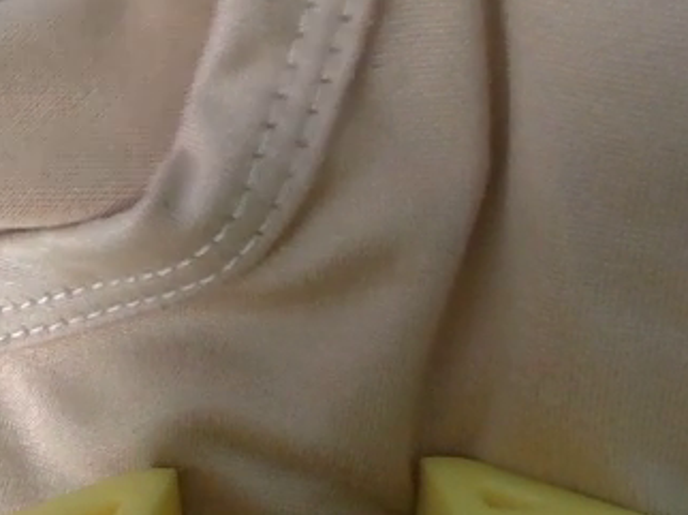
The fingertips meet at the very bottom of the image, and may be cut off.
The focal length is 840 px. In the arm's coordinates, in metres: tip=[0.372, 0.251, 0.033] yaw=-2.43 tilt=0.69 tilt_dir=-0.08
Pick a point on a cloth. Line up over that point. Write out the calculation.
Cloth: pixel (454, 69)
Spot straight below the gripper: (298, 502)
Error right in the picture ≈ 0.021 m
Error up in the picture ≈ 0.047 m
Picture right, in the arm's axes = (cos(yaw), sin(yaw)) = (cos(-2.43), sin(-2.43)) = (-0.757, -0.653)
Picture up, in the arm's axes = (-sin(yaw), cos(yaw)) = (0.653, -0.757)
Move = error right × picture right + error up × picture up = 0.021 × (-0.757, -0.653) + 0.047 × (0.653, -0.757) = (0.015, -0.049) m
Goal = tip + move = (0.372, 0.251) + (0.015, -0.049) = (0.387, 0.202) m
Length of the move = √(0.015² + (-0.049)²) = 0.051 m
Lined up to begin with (within 0.02 m)? 0.051 ≥ 0.02, so no
